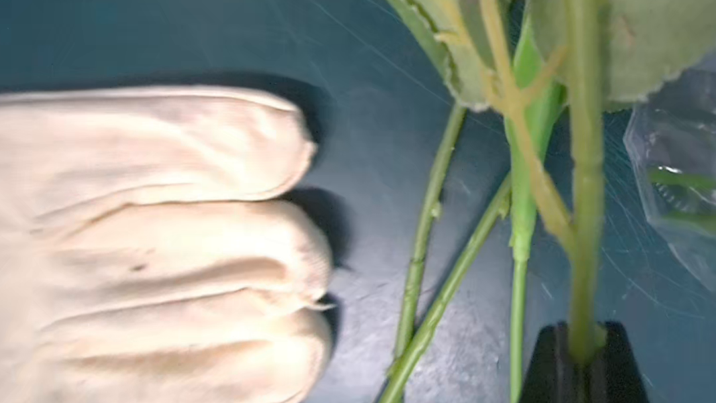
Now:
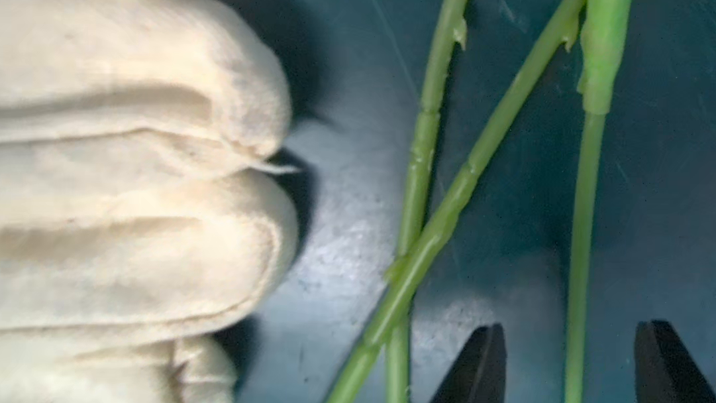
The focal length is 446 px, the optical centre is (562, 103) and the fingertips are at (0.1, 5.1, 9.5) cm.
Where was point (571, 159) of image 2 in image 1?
[508, 290]
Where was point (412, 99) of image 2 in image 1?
[407, 254]
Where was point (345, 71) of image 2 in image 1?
[363, 237]
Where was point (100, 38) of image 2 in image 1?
[224, 234]
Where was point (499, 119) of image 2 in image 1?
[461, 264]
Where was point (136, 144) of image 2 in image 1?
[242, 297]
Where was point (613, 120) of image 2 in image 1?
[534, 262]
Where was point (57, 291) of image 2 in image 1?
[187, 392]
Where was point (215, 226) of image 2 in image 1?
[281, 344]
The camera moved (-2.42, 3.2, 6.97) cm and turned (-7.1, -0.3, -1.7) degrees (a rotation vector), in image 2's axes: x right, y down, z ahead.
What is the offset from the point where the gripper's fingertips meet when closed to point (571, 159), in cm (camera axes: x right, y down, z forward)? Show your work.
In image 1: (508, 290)
Lens distortion: small, but non-square pixels can throw off triangulation
Estimated depth ≈ 12.2 cm
Right of the camera = (x − centre x) × depth / focal length = (571 − 562) × 12.2 / 446 = 0.2 cm
Down from the camera = (y − centre y) × depth / focal length = (159 − 103) × 12.2 / 446 = 1.5 cm
From the fingertips = (right, down, depth) − fingertips = (0.2, 1.5, 12.2) − (0.1, 5.1, 9.5) = (0.1, -3.6, 2.7) cm
Would the fingertips close on that exact spot? no
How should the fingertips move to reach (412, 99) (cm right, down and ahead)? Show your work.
In image 1: (407, 254)
Lens distortion: small, but non-square pixels can throw off triangulation
Estimated depth ≈ 11.1 cm
Right of the camera = (x − centre x) × depth / focal length = (412 − 562) × 11.1 / 446 = -3.7 cm
Down from the camera = (y − centre y) × depth / focal length = (99 − 103) × 11.1 / 446 = -0.1 cm
From the fingertips = (right, down, depth) − fingertips = (-3.7, -0.1, 11.1) − (0.1, 5.1, 9.5) = (-3.8, -5.2, 1.6) cm
Would the fingertips close on that exact spot? no
